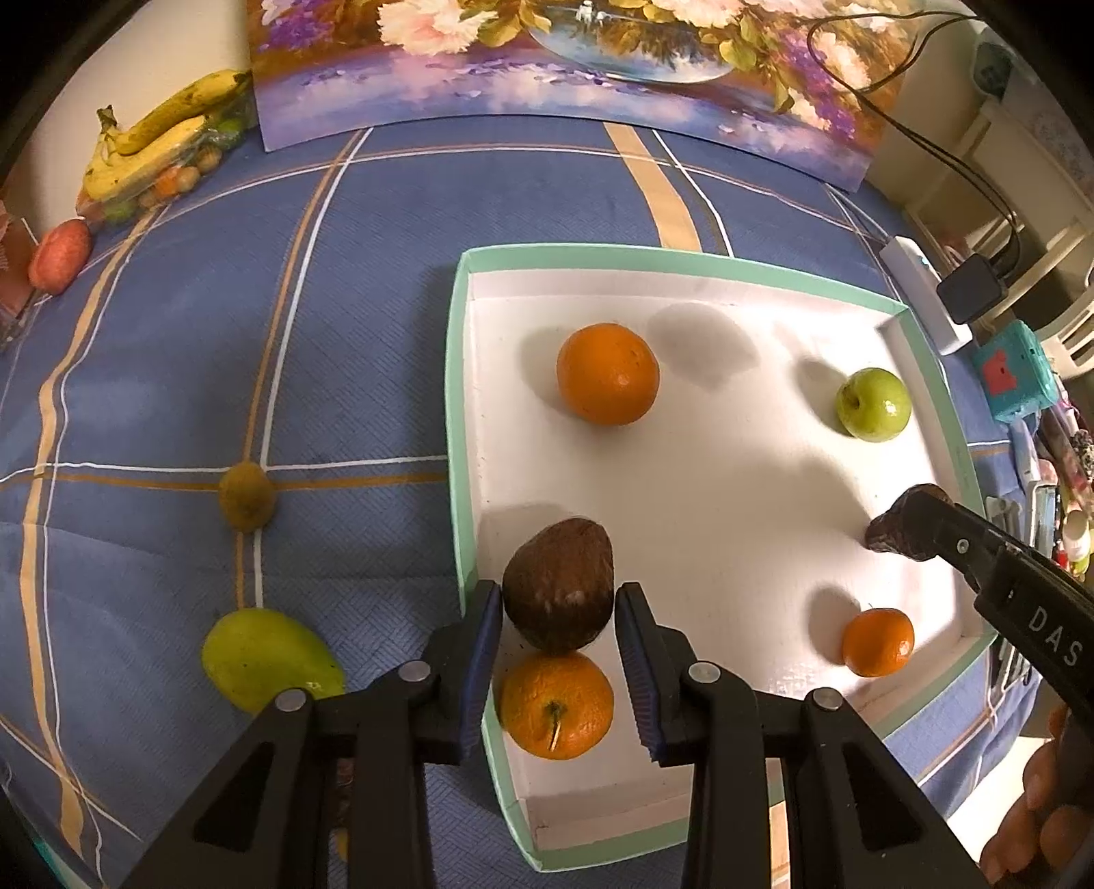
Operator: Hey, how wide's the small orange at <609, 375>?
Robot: 3.7 cm.
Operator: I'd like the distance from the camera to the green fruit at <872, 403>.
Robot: 15.6 cm.
